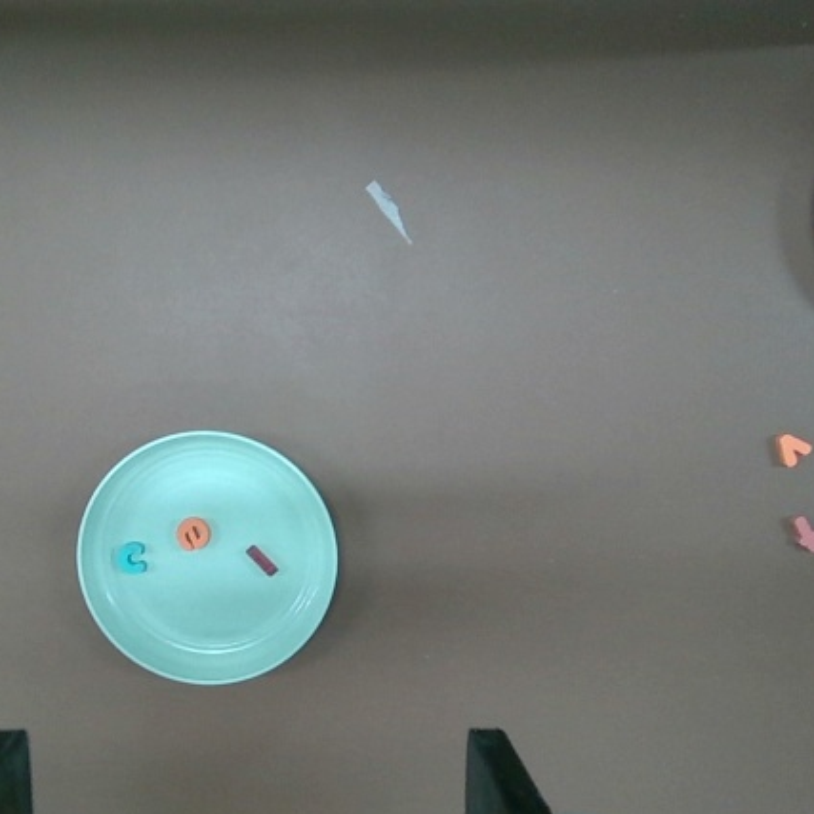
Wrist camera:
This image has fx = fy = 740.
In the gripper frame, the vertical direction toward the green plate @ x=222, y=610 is down.
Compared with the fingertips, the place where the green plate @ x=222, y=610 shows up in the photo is higher.
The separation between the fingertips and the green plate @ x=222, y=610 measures 42.8 centimetres.
